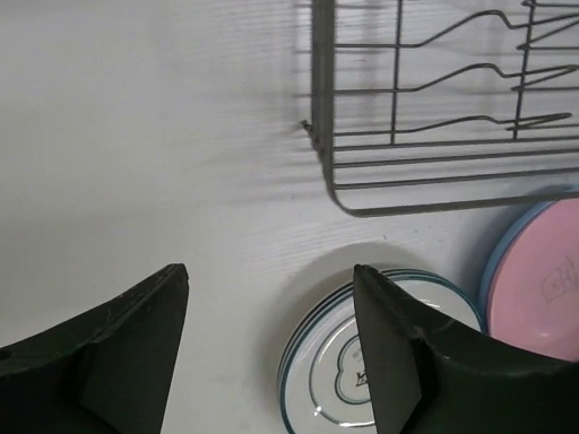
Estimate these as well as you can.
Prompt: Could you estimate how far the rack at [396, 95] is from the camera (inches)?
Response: 13.6

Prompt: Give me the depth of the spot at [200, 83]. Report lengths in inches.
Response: 12.1

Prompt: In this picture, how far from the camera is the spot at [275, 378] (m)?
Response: 0.401

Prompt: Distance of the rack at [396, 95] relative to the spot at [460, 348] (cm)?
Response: 29.8

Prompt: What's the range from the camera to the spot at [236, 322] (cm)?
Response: 37.2

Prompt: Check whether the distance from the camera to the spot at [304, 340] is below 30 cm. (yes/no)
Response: no

